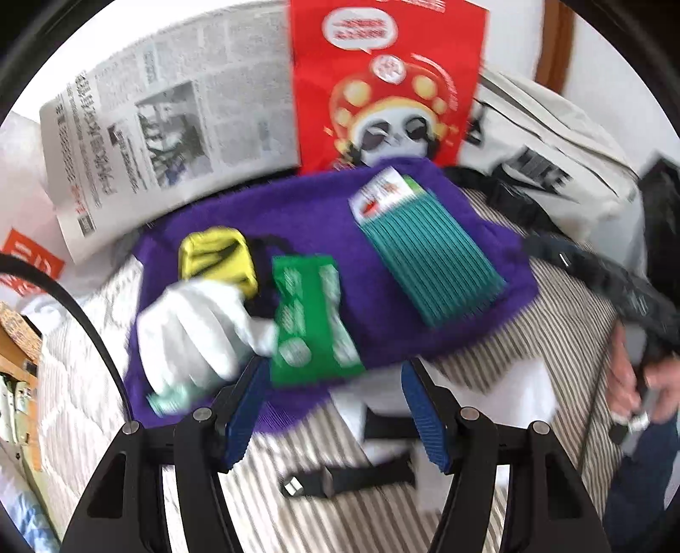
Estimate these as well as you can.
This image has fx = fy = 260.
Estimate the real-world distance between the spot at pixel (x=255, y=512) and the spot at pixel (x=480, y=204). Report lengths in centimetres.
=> 41.9
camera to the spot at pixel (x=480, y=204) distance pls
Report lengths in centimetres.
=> 30.9
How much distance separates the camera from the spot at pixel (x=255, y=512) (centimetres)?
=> 12.9
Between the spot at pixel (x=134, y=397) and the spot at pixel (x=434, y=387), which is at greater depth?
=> spot at pixel (x=134, y=397)
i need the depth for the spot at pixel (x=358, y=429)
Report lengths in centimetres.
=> 16.3
